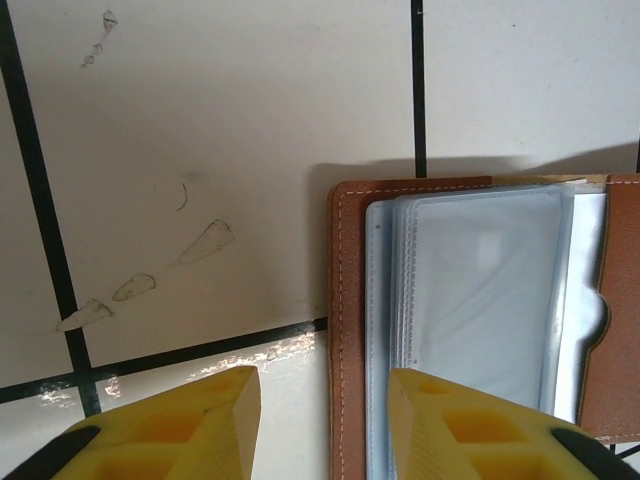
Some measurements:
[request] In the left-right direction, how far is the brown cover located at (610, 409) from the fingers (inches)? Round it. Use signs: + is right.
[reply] 4
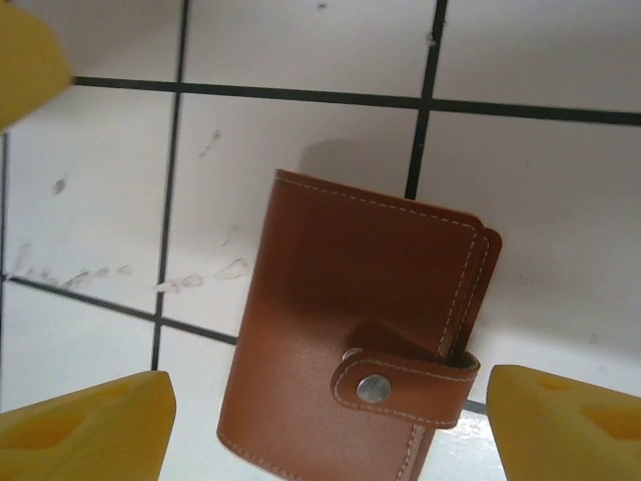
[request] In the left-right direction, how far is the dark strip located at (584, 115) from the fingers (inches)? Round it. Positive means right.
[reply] 3
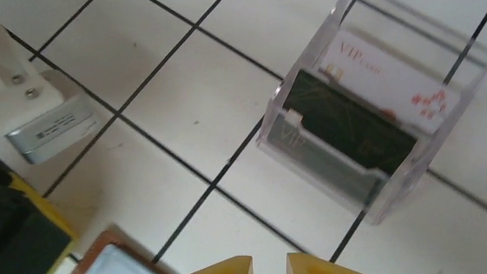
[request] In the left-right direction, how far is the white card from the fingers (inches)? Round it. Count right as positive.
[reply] 3
